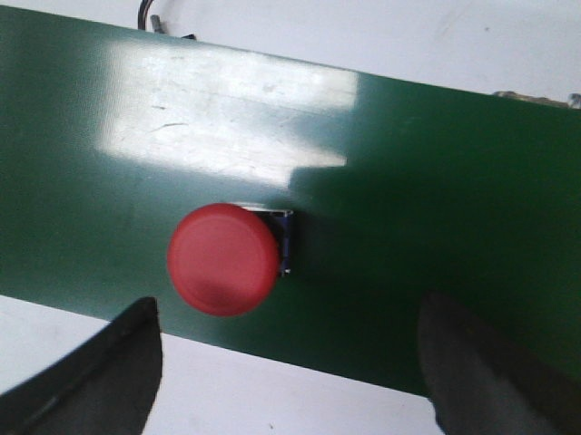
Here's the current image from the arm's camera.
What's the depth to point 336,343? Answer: It's 21.7 cm away.
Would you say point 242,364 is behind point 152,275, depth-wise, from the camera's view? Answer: Yes
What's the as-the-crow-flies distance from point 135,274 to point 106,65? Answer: 10.6 cm
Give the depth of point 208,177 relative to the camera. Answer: 22.1 cm, roughly.
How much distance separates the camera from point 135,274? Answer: Depth: 22.7 cm.
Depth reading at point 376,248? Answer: 21.4 cm.
